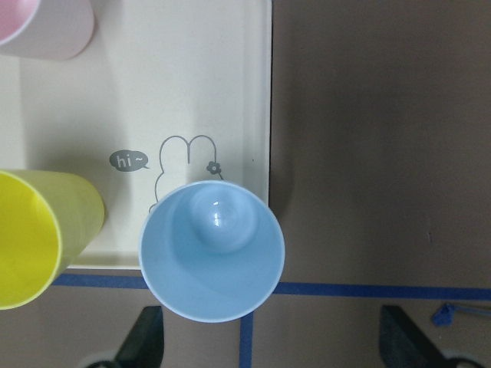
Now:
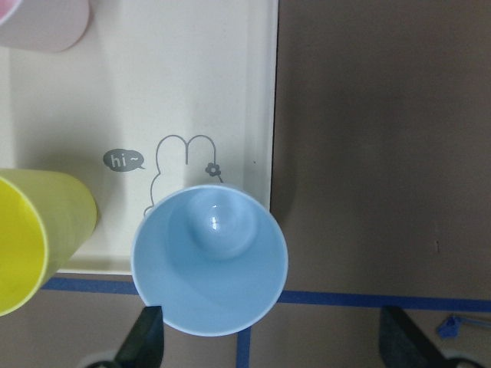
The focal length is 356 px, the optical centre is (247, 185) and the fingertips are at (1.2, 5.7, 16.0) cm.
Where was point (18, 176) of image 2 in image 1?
[32, 176]
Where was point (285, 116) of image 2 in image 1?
[281, 116]
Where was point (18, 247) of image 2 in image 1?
[32, 244]
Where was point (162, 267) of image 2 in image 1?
[167, 260]
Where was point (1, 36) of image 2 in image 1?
[16, 48]
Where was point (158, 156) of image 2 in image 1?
[161, 156]
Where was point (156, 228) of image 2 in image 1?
[161, 224]
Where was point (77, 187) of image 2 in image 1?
[85, 187]
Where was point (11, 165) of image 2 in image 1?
[22, 167]
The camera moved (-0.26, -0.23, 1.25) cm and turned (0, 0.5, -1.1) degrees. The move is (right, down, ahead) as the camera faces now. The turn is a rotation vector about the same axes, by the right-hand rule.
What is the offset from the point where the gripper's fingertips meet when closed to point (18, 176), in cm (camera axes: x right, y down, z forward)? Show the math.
Same point in image 1: (32, 176)
Lens distortion: small
Corrected for the turn = (32, 176) rotated by (0, -0.5, 1.1) degrees = (28, 172)
Shift in x = 28 - 18 = 10 px
Pixels from centre = 28 - 247 = -219 px
Depth = (focal length * move right - pixels from centre * move ahead) / shift = (356 * (-0.26) - (-219) * 1.25) / 10 = (-92.56 - (-273.75)) / 10 = 181.19 / 10 = 18.1 cm
Right of the camera = (x - centre x) * depth / focal length = (18 - 247) * 18.1 / 356 = -11.6 cm
Down from the camera = (y - centre y) * depth / focal length = (176 - 185) * 18.1 / 356 = -0.5 cm
From the fingertips = (right, down, depth) - fingertips = (-11.6, -0.5, 18.1) - (1.2, 5.7, 16.0) = (-12.8, -6.2, 2.1) cm
Between the fingers? no
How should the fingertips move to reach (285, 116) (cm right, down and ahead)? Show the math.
Same point in image 1: (281, 116)
Lens distortion: small
Corrected for the turn = (281, 116) rotated by (0, -0.5, 1.1) degrees = (279, 117)
Shift in x = 279 - 285 = -6 px, too small to triangulate
Depth by eye ~ 24.9 cm
Right of the camera = (x - centre x) * depth / focal length = (285 - 247) * 24.9 / 356 = 2.7 cm
Down from the camera = (y - centre y) * depth / focal length = (116 - 185) * 24.9 / 356 = -4.8 cm
From the fingertips = (right, down, depth) - fingertips = (2.7, -4.8, 24.9) - (1.2, 5.7, 16.0) = (1.5, -10.5, 8.9) cm
Between the fingers? no
